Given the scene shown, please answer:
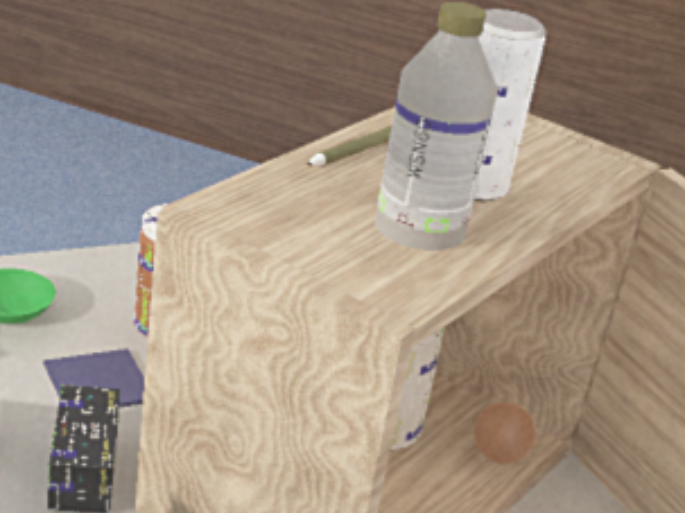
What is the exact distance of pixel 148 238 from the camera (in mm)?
1235

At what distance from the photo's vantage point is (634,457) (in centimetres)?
113.5

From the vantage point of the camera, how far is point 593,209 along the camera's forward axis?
0.987 metres

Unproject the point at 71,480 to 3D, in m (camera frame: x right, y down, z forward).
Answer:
(-0.222, 0.183, 1.029)

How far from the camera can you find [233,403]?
2.954ft

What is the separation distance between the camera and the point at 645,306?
1102 mm

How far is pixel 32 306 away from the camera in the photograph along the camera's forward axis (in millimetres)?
1299

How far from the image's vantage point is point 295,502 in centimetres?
89.7

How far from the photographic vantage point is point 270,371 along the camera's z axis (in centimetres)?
86.7

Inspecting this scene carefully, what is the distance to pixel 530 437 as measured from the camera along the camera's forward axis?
1139 mm
